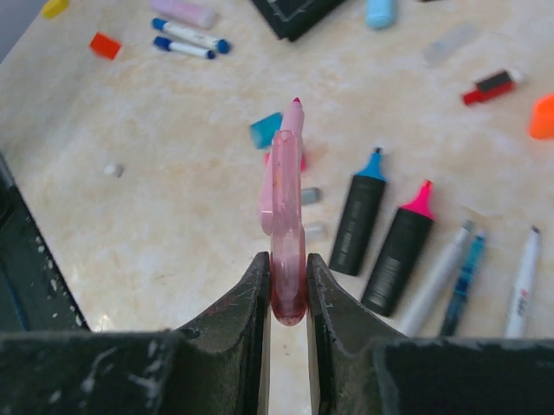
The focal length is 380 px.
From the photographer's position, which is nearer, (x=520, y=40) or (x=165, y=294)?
(x=520, y=40)

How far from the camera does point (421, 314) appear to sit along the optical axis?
0.770 ft

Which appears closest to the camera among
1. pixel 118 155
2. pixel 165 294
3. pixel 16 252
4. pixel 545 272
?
pixel 545 272

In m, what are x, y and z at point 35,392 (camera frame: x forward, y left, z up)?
(0.033, 0.020, -0.016)

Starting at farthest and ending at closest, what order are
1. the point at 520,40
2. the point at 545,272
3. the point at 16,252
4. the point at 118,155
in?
1. the point at 16,252
2. the point at 118,155
3. the point at 520,40
4. the point at 545,272

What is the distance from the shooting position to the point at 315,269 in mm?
121

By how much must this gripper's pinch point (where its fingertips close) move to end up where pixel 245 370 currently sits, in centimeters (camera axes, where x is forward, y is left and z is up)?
(-9.3, 1.1, -0.3)

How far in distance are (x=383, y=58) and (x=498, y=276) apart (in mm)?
203

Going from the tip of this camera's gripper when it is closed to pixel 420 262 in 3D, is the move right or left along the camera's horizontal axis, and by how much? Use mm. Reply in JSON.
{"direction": "right", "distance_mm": 93}

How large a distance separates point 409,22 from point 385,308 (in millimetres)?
244

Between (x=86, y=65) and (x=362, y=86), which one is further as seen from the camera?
(x=86, y=65)

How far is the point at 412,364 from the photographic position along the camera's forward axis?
0.107ft

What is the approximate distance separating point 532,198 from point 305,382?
0.199 metres

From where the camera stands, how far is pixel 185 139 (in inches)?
16.10

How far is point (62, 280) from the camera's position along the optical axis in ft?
1.432

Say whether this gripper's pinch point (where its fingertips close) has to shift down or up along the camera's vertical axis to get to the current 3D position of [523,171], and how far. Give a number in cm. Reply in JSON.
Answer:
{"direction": "up", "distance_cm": 4.6}

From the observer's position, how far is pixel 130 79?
49.5 centimetres

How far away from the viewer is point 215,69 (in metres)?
0.421

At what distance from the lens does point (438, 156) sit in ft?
0.886

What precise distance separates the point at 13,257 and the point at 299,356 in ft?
1.346

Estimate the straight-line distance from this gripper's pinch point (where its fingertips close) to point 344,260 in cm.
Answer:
12.7

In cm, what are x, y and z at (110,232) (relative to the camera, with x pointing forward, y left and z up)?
(42.0, 18.1, -2.7)

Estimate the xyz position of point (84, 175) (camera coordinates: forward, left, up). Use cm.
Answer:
(47.7, 23.6, 4.0)

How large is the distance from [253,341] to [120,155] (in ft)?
1.412

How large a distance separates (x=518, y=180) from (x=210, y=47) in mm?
337

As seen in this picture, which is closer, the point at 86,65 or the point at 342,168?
the point at 342,168

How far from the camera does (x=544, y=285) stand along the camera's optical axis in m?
0.214
